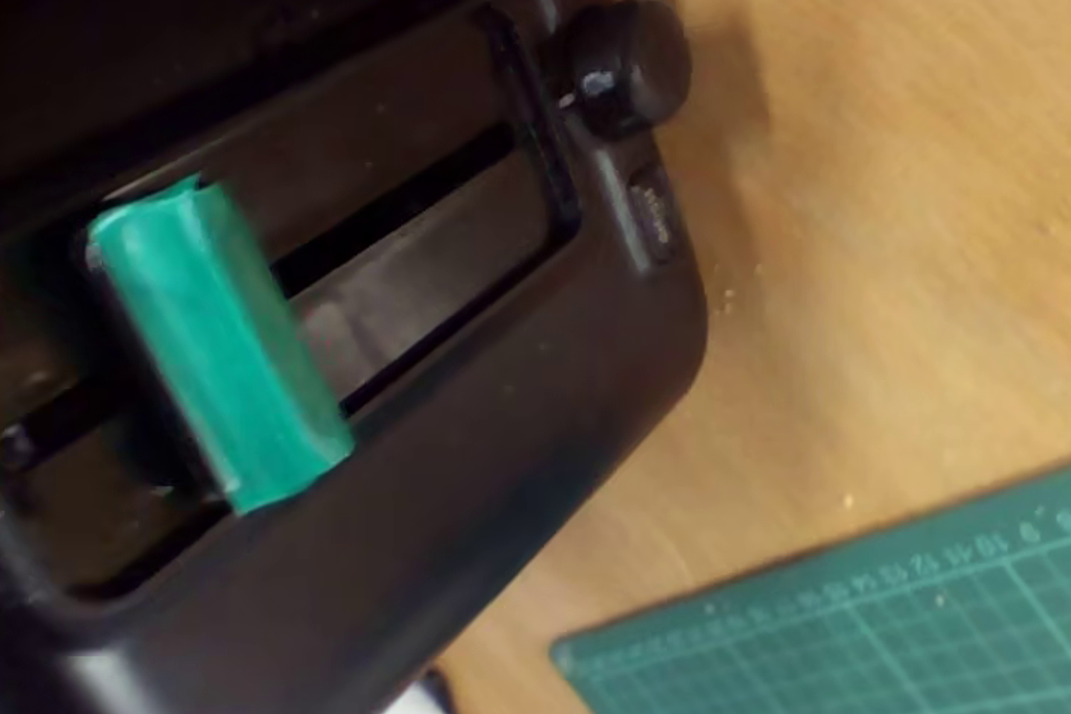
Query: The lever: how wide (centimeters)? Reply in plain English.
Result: It's about 3.5 centimeters across.
